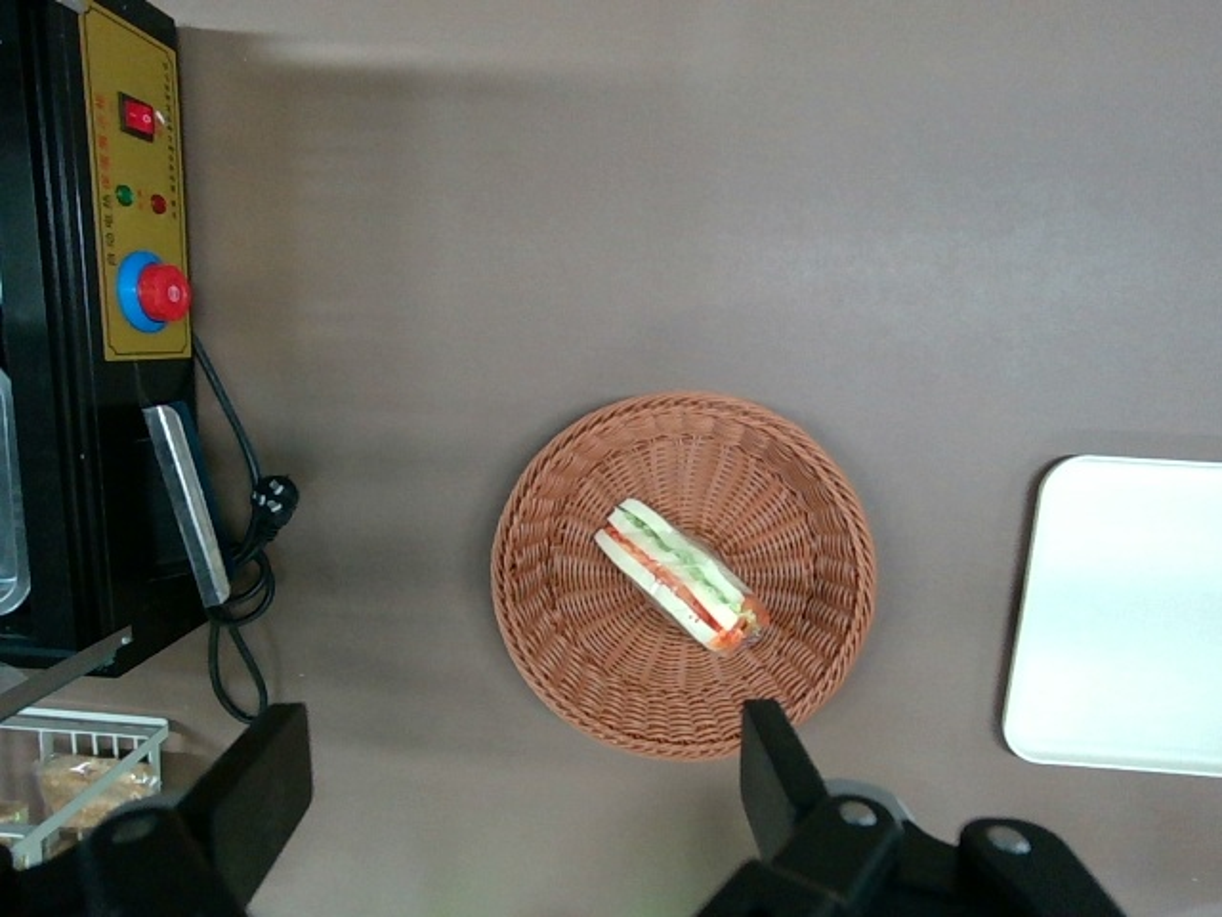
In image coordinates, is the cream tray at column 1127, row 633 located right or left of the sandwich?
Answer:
right
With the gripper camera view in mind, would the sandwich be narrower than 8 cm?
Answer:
yep
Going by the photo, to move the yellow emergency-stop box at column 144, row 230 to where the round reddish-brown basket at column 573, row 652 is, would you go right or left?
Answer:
right
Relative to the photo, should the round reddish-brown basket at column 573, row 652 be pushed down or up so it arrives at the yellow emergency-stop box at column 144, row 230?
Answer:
up
